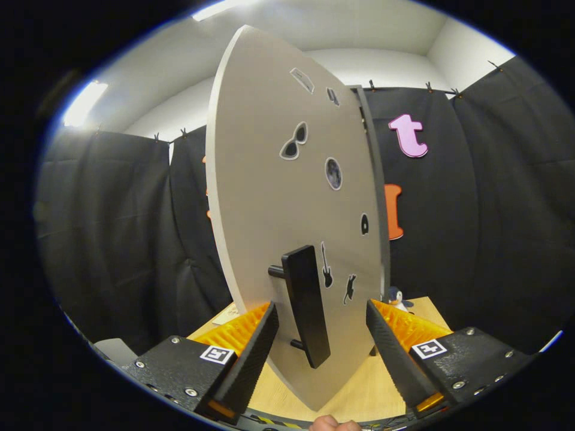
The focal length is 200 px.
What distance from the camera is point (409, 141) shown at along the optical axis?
0.810m

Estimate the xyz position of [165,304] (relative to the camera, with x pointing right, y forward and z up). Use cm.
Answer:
(-77.2, 89.2, -59.2)

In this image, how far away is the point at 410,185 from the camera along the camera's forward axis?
82.5 centimetres

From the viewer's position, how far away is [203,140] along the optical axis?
3.447 ft

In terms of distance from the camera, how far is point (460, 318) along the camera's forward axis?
68.7 cm

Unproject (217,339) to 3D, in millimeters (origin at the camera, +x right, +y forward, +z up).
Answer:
(-44, 86, -80)

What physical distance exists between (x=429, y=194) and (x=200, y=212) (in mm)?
1238

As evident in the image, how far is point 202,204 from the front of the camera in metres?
1.054

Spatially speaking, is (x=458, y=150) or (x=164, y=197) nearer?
(x=458, y=150)

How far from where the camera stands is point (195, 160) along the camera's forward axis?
1073 mm

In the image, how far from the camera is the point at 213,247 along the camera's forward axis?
3.442ft

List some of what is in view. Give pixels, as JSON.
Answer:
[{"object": "door handle", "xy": [305, 306]}, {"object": "cabinet door", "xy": [276, 179]}]

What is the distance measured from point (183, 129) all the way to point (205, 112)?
212 mm

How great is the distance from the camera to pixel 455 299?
0.722 metres

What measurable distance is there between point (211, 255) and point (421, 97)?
164.7 centimetres

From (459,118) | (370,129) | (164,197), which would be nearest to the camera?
(370,129)

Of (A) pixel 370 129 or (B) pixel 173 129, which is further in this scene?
(B) pixel 173 129

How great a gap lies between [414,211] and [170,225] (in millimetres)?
1386
